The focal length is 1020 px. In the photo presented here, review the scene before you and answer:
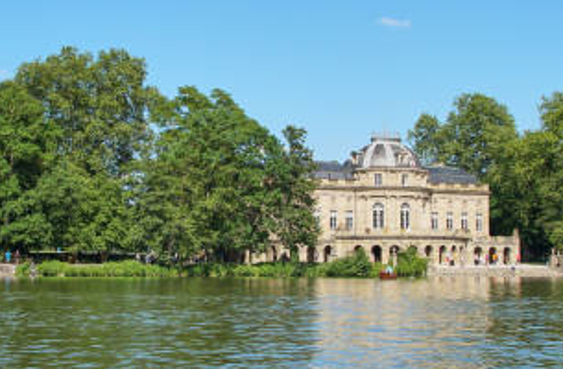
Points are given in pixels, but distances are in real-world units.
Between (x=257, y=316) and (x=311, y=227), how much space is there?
143ft

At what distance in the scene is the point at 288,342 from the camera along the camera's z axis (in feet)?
82.3

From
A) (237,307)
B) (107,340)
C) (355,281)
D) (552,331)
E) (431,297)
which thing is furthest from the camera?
(355,281)

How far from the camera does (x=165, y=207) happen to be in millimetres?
69675

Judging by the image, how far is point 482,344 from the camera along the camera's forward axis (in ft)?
83.6

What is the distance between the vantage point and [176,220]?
69.2 meters

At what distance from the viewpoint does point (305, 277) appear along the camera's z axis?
2883 inches

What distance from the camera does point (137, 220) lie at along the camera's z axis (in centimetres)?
7205

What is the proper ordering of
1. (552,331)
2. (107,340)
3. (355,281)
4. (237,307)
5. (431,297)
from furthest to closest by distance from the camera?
1. (355,281)
2. (431,297)
3. (237,307)
4. (552,331)
5. (107,340)

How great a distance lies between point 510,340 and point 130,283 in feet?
121

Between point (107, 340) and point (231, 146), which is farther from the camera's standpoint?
point (231, 146)

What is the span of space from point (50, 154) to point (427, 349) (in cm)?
5488

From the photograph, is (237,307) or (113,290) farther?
(113,290)

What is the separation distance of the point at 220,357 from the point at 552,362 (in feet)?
22.5

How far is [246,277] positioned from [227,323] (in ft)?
135

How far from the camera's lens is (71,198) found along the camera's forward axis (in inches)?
2739

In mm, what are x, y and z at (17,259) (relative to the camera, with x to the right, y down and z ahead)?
(-18537, 5286, 70648)

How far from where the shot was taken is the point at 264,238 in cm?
7550

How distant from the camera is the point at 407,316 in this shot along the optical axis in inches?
1351

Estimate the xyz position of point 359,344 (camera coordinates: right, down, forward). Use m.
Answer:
(1.82, 3.80, 24.75)

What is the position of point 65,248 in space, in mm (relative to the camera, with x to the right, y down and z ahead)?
(-15725, 4666, 73555)

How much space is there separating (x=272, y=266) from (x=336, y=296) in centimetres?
2739

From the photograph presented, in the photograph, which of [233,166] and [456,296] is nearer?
[456,296]
